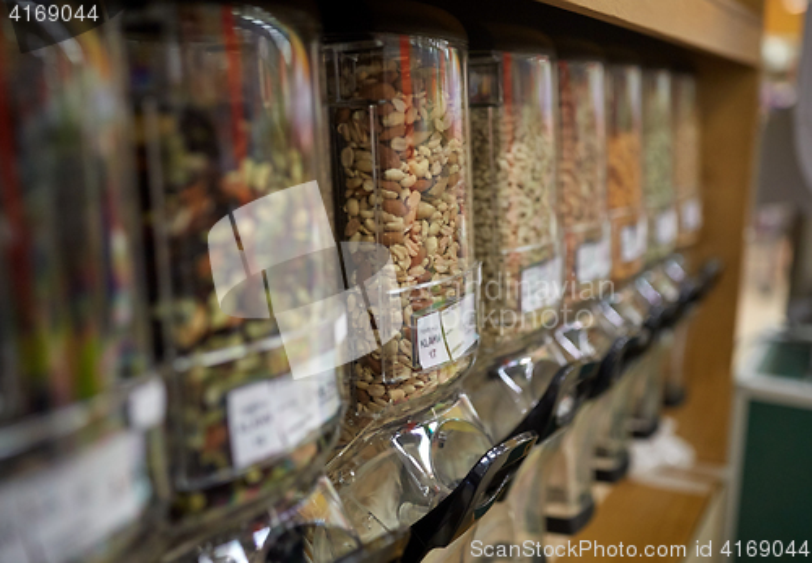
Is the separation between the clear plastic jar at column 513, row 180 and the camera under 2.8 m? Yes
Does the camera see the point at column 622, row 174 at a greater distance than the price tag at column 278, row 414? Yes
Estimate how far the price tag at column 278, row 414 lies from the point at column 106, row 180 in the physical scene. Use meters. Around 0.226 m
What is the distance between the camera and the point at column 210, row 38 (meters)? Around 0.722 m
Give me the range from the camera to the point at column 106, row 180. Use meters. Around 0.677 m
